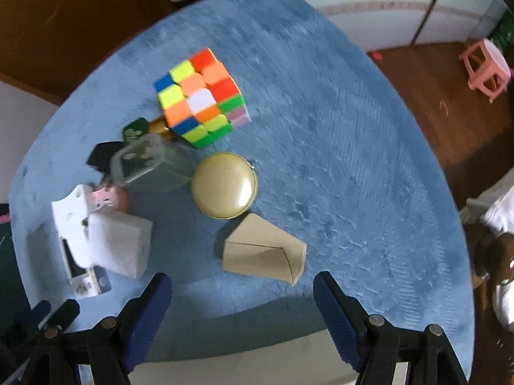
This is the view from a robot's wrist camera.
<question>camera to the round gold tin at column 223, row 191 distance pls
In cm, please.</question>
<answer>17.0 cm</answer>
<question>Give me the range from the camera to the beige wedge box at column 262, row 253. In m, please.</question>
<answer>0.156 m</answer>
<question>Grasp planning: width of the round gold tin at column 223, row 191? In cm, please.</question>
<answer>5.4 cm</answer>
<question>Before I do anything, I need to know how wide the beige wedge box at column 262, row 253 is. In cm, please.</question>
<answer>3.9 cm</answer>
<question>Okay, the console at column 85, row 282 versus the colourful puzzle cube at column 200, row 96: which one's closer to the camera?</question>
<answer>the colourful puzzle cube</answer>
